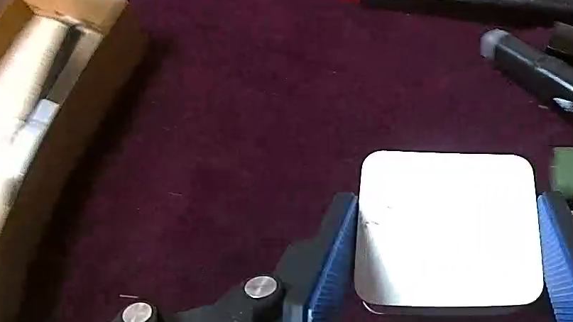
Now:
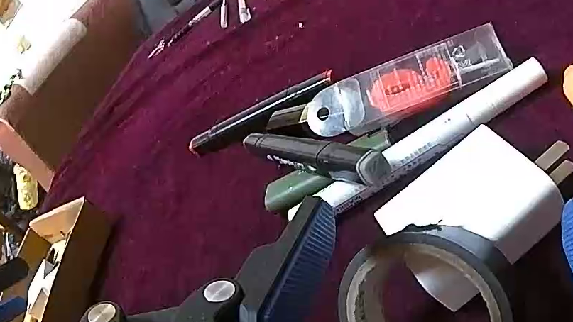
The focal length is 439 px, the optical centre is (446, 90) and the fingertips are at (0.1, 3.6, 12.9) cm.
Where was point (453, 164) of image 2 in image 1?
out of view
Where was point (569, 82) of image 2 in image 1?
out of view
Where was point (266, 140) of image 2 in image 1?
[560, 71]
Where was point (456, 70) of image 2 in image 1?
out of view
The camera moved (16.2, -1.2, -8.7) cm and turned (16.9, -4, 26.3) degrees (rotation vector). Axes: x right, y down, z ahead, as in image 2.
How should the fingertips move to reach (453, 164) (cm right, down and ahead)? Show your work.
In image 1: out of view, so can't triangulate
Depth ≈ 16.0 cm
Right of the camera = (x − centre x) × depth / focal length = (453 − 446) × 16.0 / 439 = 0.3 cm
Down from the camera = (y − centre y) × depth / focal length = (164 − 90) × 16.0 / 439 = 2.7 cm
From the fingertips = (right, down, depth) − fingertips = (0.3, 2.7, 16.0) − (0.1, 3.6, 12.9) = (0.2, -0.9, 3.1) cm
Between the fingers? no
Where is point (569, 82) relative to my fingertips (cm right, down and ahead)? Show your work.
In image 1: out of view, so can't triangulate
Depth ≈ 18.4 cm
Right of the camera = (x − centre x) × depth / focal length = (569 − 446) × 18.4 / 439 = 5.2 cm
Down from the camera = (y − centre y) × depth / focal length = (82 − 90) × 18.4 / 439 = -0.3 cm
From the fingertips = (right, down, depth) − fingertips = (5.2, -0.3, 18.4) − (0.1, 3.6, 12.9) = (5.1, -3.9, 5.5) cm
Between the fingers? no
